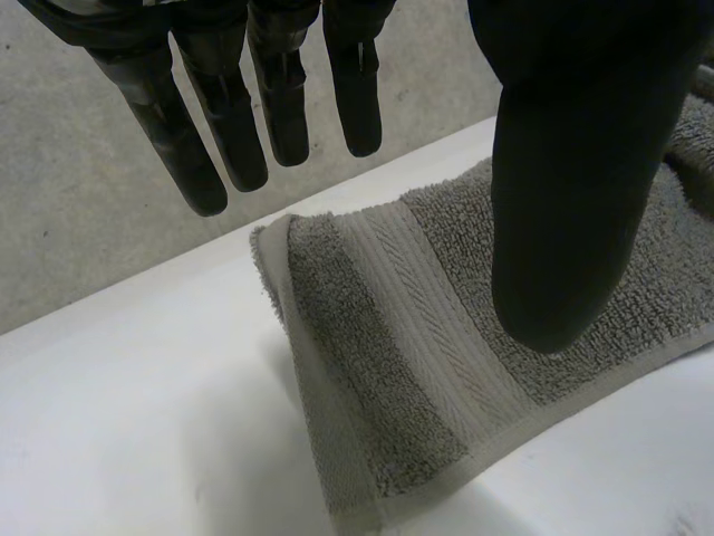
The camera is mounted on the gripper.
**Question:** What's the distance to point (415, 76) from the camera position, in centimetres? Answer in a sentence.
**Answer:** In camera coordinates, point (415, 76) has a depth of 83.6 centimetres.

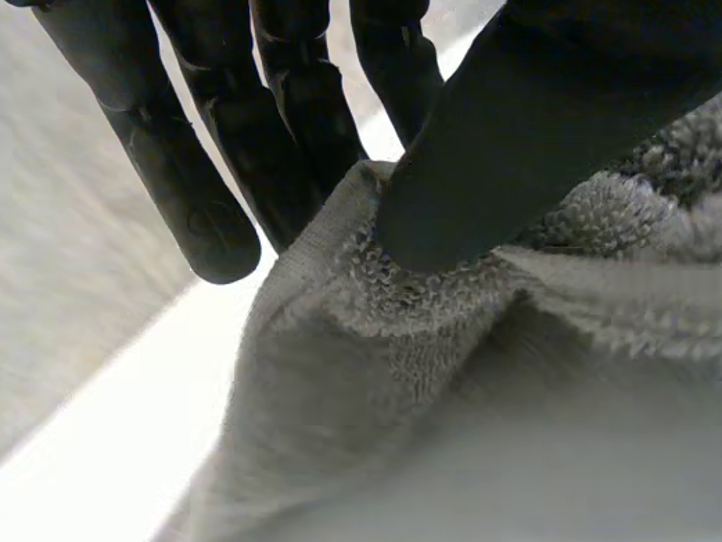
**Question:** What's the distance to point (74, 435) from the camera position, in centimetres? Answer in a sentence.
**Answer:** In camera coordinates, point (74, 435) has a depth of 47.1 centimetres.

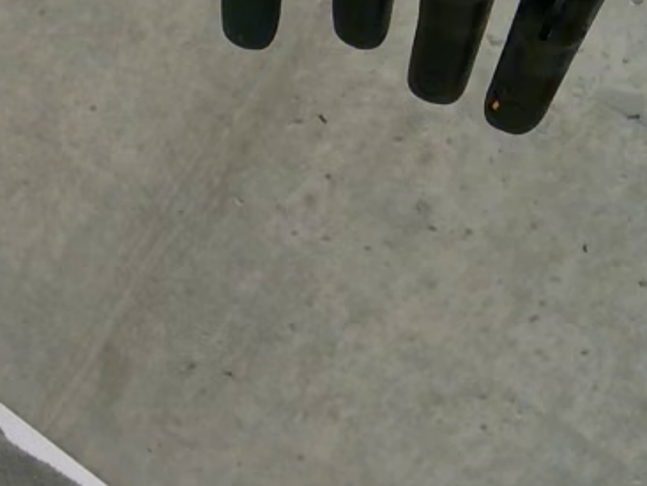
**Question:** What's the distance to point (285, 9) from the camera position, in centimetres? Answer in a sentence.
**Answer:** In camera coordinates, point (285, 9) has a depth of 70.0 centimetres.

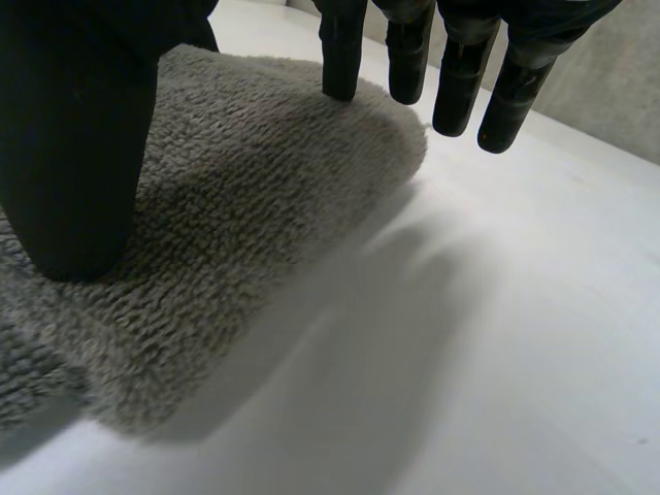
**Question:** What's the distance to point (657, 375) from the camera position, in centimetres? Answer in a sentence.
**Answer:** In camera coordinates, point (657, 375) has a depth of 33.7 centimetres.

